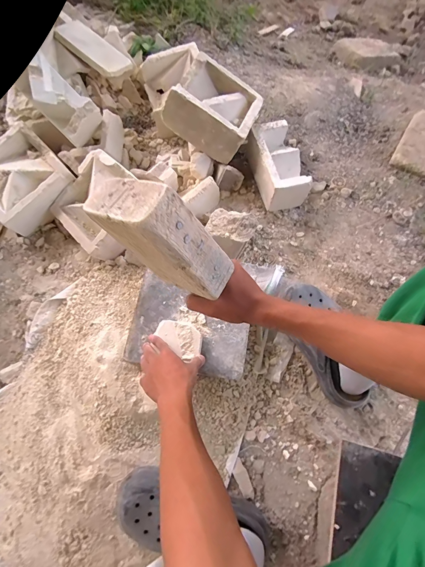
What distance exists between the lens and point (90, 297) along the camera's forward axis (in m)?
0.667

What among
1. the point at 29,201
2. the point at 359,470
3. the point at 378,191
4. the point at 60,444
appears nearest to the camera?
the point at 359,470

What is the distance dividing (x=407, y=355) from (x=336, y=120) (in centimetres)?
80.9

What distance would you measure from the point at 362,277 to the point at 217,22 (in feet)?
3.256

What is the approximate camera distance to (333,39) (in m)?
1.280

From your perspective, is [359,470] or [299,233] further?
[299,233]

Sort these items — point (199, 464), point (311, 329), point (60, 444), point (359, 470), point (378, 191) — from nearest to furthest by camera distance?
point (199, 464)
point (311, 329)
point (359, 470)
point (60, 444)
point (378, 191)

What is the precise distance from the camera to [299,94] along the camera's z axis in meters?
0.884

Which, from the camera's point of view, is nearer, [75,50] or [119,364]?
[119,364]

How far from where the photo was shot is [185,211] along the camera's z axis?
0.271 metres

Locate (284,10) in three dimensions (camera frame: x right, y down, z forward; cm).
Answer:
(32.8, -124.0, 135.7)

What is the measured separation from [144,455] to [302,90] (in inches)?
41.09

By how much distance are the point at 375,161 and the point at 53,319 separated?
0.903 meters

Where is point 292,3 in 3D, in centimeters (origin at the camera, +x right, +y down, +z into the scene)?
(36.9, -128.8, 137.5)

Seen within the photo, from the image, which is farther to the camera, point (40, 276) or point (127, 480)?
point (40, 276)

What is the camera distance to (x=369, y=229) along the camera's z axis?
0.752m

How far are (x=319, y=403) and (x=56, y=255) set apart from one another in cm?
70.8

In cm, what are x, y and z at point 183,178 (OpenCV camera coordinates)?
(-7.8, -27.9, 79.4)

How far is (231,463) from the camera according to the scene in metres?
0.583

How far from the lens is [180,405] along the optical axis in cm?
40.0

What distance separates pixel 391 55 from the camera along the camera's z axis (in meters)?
1.134

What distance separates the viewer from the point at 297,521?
0.553m

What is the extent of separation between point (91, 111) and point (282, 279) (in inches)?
23.49
